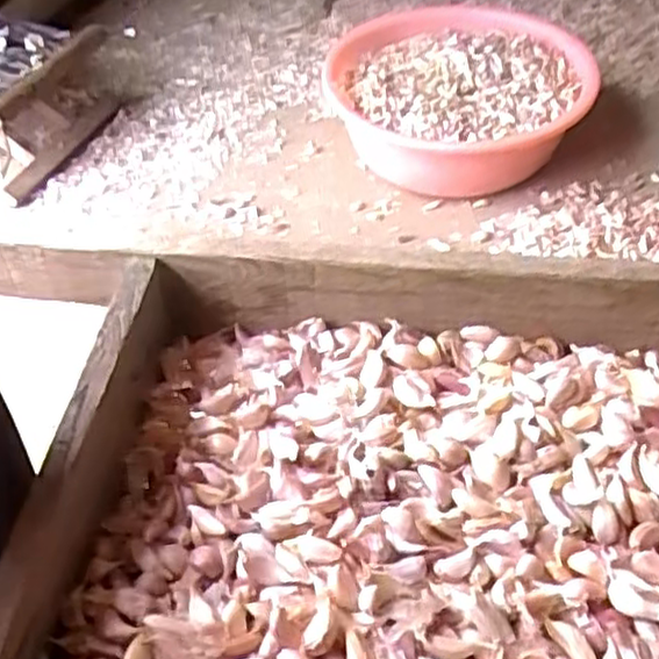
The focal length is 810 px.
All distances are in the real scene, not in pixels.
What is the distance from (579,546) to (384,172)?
2.605 ft

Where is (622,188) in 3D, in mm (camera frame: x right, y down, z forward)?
(390, -188, 1106)

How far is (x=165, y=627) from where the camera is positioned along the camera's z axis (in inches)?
14.34

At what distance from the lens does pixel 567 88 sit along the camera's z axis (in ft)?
3.625

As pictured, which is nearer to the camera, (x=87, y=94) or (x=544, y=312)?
(x=544, y=312)

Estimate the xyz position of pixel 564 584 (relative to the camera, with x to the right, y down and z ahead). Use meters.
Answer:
(0.109, 0.118, 0.383)

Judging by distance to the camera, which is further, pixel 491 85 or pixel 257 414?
pixel 491 85

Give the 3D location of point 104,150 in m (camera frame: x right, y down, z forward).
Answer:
(-0.323, -0.257, 1.156)

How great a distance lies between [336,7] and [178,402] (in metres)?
1.087

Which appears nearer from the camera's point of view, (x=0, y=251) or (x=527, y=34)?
(x=0, y=251)

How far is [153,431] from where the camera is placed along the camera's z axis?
478mm

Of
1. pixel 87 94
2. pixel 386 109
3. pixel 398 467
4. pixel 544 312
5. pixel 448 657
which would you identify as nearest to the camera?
pixel 448 657

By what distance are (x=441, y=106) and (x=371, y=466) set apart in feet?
2.466

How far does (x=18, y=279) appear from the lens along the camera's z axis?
0.519 meters

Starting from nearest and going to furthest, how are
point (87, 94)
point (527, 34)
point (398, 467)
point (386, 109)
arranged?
point (398, 467) → point (386, 109) → point (527, 34) → point (87, 94)

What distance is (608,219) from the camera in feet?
3.500

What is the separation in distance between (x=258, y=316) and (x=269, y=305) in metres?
0.013

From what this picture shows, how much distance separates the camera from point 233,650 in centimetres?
35.5

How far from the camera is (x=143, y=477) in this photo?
463 mm

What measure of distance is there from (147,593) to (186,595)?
0.067 feet

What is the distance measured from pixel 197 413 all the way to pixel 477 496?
17.1 cm

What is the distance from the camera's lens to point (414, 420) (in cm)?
45.2

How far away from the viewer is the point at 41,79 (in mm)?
1106
